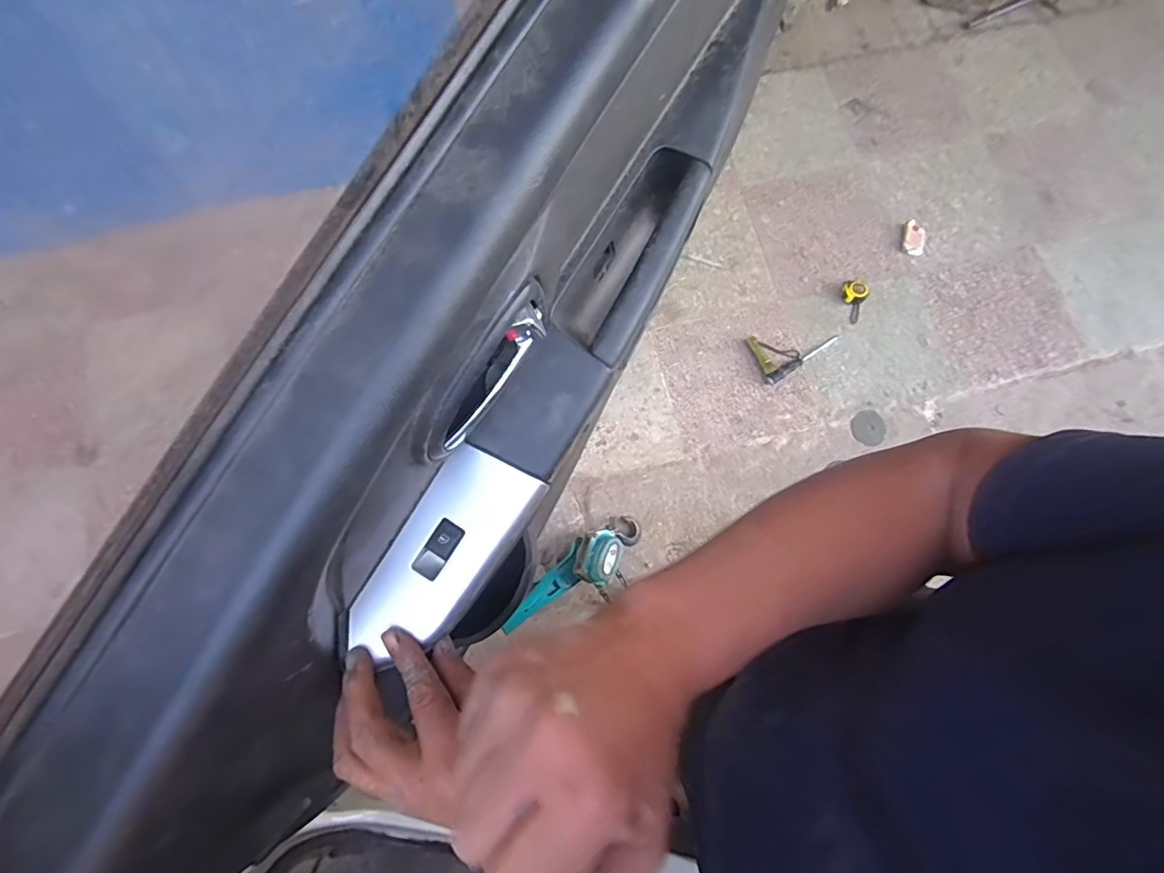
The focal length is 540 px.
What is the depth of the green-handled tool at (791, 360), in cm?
153.0
